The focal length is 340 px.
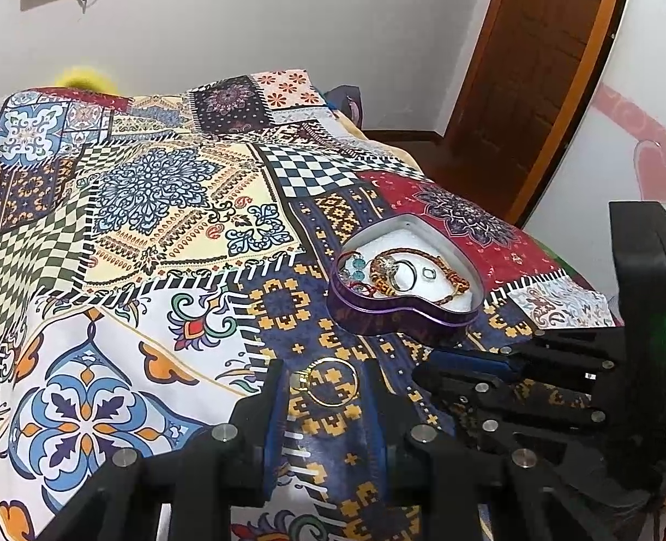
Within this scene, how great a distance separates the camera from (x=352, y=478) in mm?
140

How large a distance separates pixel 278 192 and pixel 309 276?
0.331ft

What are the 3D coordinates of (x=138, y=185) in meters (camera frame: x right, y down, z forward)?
(-0.178, -0.080, 0.265)

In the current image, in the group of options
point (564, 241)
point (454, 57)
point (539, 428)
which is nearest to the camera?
point (539, 428)

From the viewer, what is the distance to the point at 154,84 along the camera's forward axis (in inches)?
40.87

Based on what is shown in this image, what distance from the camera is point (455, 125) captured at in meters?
1.950

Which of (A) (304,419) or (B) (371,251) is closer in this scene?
(A) (304,419)

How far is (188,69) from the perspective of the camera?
107.5 cm

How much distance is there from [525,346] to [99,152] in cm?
54.5

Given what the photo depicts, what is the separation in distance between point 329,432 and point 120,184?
28.2 centimetres

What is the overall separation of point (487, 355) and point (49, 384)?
233 mm

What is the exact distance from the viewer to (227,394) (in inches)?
6.49

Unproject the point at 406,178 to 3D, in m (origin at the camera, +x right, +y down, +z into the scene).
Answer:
(0.083, -0.105, 0.363)

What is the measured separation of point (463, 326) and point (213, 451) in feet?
0.546

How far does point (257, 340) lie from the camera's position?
0.192 metres

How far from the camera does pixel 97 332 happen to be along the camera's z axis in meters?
0.161

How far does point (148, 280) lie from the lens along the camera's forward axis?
20.4 centimetres

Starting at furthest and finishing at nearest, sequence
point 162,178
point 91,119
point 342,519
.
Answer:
point 91,119
point 162,178
point 342,519

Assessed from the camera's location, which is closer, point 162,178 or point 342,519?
point 342,519

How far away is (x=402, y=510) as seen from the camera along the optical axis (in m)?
0.128

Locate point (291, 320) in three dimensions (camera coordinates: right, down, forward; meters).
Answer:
(-0.026, 0.031, 0.208)

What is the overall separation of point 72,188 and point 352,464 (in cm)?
41.6
